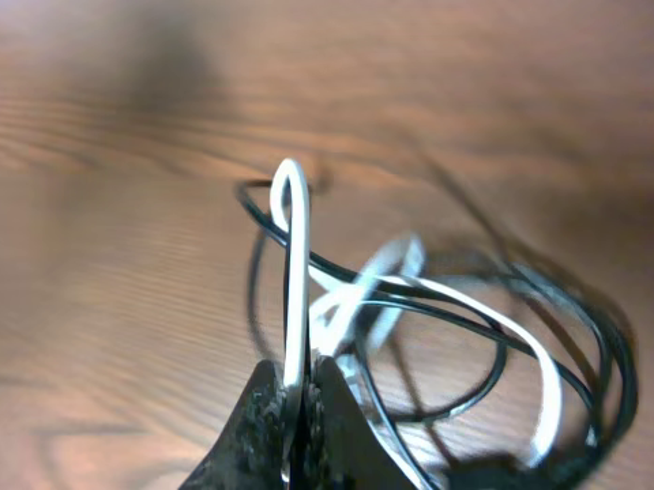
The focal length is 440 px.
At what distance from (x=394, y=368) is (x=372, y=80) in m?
0.175

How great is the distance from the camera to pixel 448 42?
0.882 ft

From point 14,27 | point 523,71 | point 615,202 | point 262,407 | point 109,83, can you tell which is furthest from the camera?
point 14,27

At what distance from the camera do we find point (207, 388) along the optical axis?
10.98 inches

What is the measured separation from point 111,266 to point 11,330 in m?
0.123

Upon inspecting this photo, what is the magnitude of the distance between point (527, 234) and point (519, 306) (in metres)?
0.037

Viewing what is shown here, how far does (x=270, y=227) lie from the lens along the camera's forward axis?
286mm

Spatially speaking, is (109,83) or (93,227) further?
(109,83)

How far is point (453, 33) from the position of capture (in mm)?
269

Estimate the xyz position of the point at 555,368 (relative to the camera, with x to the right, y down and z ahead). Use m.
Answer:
(0.106, 0.058, 0.216)

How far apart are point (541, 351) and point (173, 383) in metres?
0.220

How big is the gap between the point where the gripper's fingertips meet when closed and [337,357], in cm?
16.2

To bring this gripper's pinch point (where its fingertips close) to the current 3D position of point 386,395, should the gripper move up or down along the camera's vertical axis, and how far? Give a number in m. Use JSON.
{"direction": "down", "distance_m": 0.046}

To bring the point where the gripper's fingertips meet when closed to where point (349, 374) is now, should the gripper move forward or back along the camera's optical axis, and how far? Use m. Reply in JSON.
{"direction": "forward", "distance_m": 0.155}

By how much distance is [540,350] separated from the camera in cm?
22.0

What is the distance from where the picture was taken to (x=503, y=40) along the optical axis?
25.7 centimetres

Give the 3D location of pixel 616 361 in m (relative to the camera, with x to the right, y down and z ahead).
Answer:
(0.128, 0.052, 0.209)

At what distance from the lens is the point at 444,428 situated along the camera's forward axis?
0.746 feet

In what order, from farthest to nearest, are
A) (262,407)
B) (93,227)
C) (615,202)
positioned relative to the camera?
(93,227) > (615,202) > (262,407)

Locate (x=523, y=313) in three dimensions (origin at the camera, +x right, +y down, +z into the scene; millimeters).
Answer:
(96, 34, 226)

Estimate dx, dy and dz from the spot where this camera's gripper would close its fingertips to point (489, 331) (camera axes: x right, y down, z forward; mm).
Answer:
(90, 9, 135)

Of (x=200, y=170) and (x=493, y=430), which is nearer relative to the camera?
(x=493, y=430)

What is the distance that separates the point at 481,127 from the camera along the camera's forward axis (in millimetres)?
252

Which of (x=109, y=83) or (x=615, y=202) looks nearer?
(x=615, y=202)

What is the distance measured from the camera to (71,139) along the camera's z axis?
0.379 m

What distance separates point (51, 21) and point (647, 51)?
1.657 ft

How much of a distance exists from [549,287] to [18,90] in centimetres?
50.6
